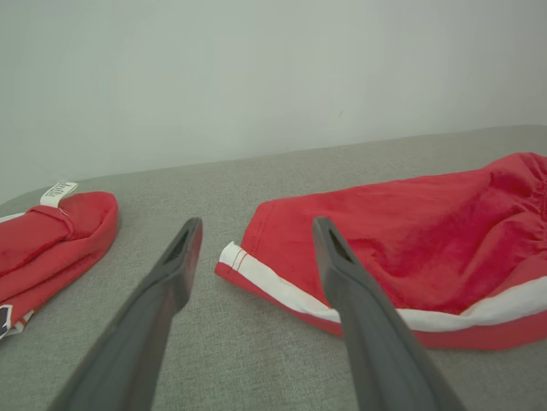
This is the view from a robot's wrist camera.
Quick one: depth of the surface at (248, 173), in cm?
38.0 cm.
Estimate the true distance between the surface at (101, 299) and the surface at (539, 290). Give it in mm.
324 mm.
